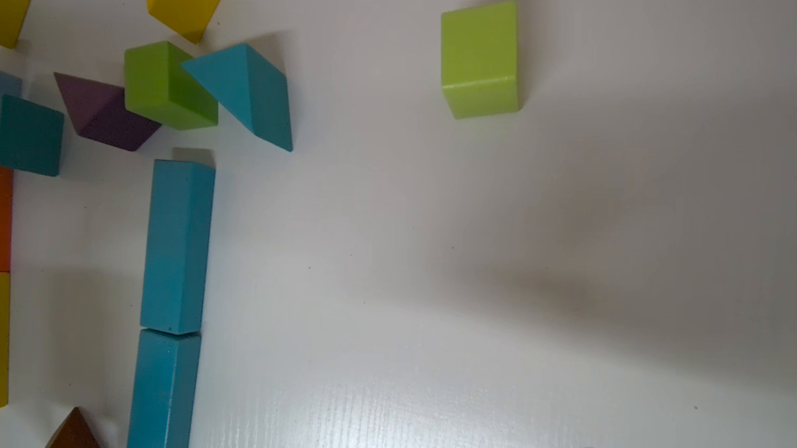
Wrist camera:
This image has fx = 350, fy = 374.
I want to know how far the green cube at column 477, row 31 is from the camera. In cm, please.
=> 14.3
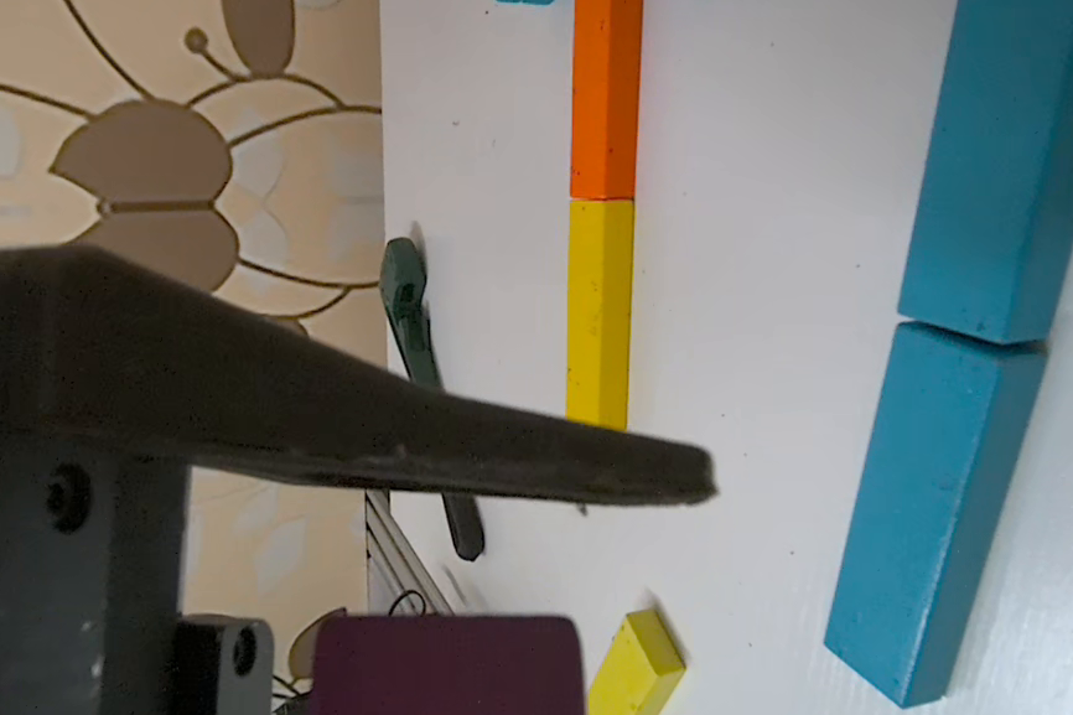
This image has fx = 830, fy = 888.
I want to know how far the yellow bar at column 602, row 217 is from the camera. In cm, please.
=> 31.3
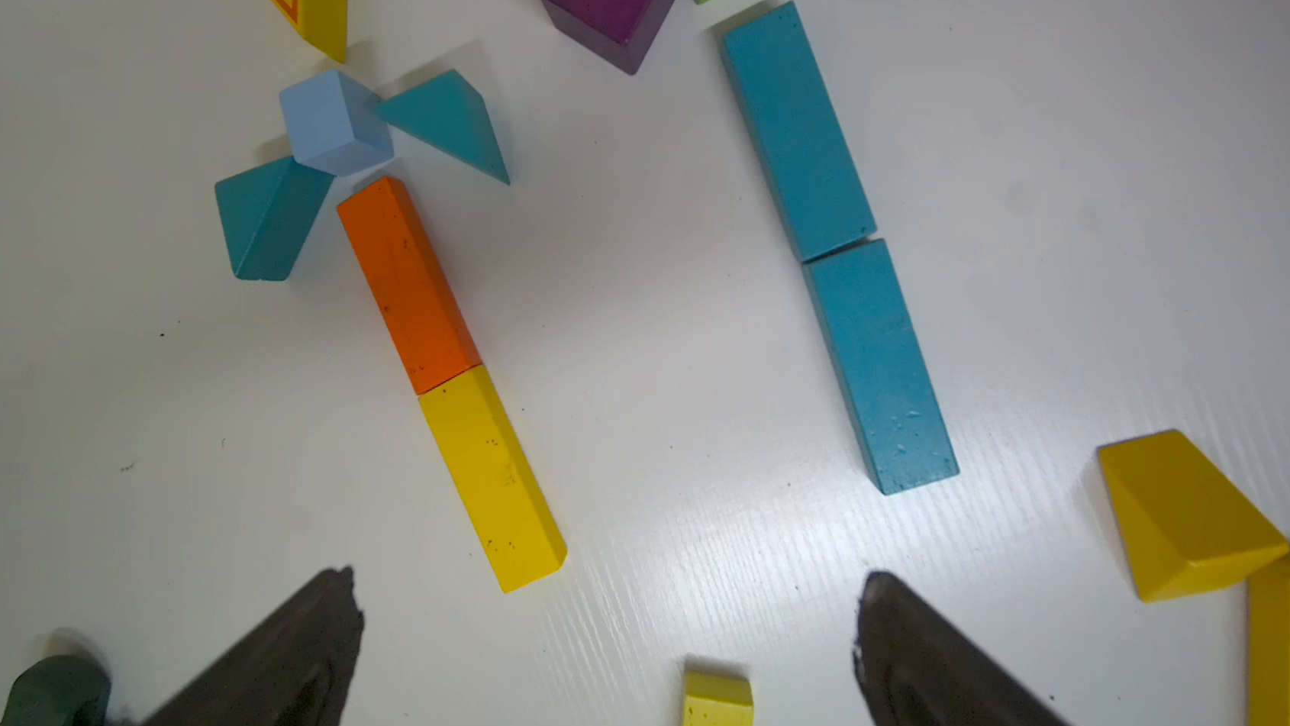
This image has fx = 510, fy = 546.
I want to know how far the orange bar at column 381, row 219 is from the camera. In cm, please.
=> 22.8
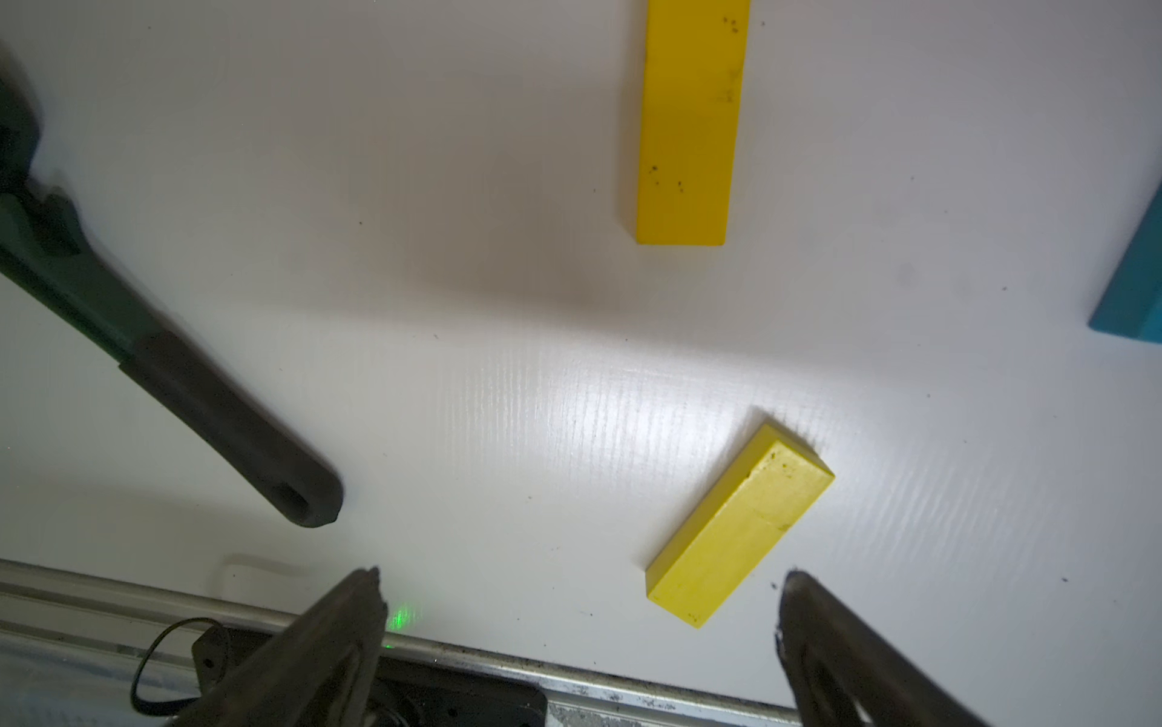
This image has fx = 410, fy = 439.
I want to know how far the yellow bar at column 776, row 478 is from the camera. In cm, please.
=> 15.7
